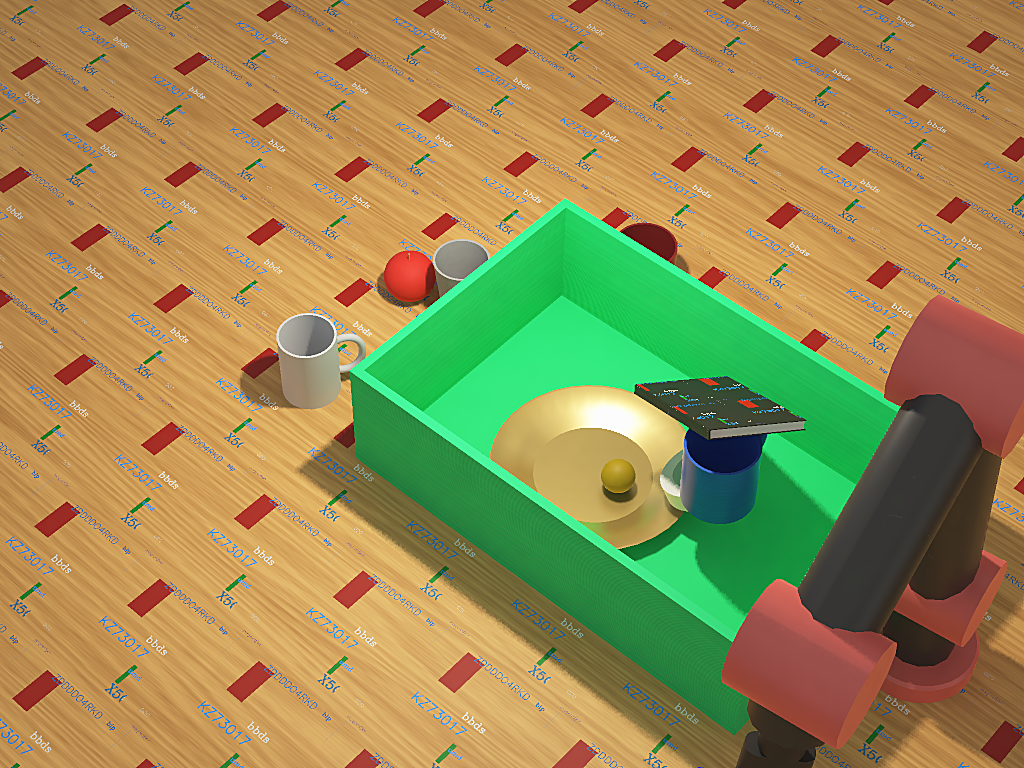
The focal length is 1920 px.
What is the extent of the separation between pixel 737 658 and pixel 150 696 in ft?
2.666

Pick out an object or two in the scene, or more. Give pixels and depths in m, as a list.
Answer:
- plate (578, 449): 2.441 m
- mug (716, 488): 2.210 m

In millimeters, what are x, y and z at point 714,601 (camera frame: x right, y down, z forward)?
(242, 260, 2298)

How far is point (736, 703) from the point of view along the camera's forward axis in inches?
84.11

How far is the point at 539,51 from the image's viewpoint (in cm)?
295.5

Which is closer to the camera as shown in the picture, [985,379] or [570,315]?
[985,379]

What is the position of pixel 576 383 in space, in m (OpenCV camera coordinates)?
(0.085, -0.001, 2.517)

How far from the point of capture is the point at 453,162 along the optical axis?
2792 mm

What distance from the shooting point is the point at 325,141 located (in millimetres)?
2817

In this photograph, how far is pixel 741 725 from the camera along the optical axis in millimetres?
2184

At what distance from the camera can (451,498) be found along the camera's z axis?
232.0cm

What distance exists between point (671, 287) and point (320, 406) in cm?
47.8

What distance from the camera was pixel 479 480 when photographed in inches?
88.31

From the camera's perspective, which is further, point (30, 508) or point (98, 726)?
point (30, 508)

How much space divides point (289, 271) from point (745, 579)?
0.779 metres

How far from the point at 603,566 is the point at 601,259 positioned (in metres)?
0.505

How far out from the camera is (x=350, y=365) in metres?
2.497
